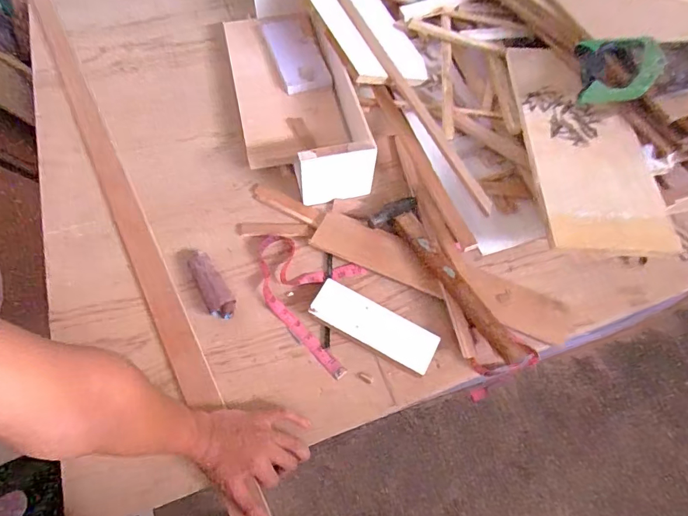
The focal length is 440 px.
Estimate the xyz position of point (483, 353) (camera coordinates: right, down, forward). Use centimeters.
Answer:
(20.4, 13.9, 63.6)

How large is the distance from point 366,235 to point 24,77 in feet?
4.651

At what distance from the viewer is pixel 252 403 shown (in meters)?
0.589

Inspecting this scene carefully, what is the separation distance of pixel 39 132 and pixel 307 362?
654 millimetres

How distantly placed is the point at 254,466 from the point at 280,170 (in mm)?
469

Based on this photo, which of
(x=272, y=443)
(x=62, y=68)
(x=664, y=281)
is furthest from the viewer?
(x=62, y=68)

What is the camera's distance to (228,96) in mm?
898

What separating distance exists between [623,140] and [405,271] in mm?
397

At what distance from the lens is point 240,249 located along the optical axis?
713 millimetres

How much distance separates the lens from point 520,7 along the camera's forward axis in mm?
845

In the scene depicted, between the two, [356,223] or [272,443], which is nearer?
[272,443]

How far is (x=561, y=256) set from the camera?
0.712 m

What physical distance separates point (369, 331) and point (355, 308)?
0.040 m

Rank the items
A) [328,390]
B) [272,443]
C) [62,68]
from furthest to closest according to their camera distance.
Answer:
[62,68], [328,390], [272,443]

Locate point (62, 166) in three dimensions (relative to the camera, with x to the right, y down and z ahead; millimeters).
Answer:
(-507, -164, 784)

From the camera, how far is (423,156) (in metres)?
0.820

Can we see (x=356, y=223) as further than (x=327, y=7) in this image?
No

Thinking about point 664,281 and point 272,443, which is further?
point 664,281

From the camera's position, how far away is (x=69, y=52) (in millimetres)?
921

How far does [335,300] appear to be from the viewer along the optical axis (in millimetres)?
650

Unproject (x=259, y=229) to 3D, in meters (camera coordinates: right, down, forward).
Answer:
(-0.141, -0.047, 0.725)

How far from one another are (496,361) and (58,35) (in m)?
1.090

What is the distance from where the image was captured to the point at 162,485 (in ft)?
1.816
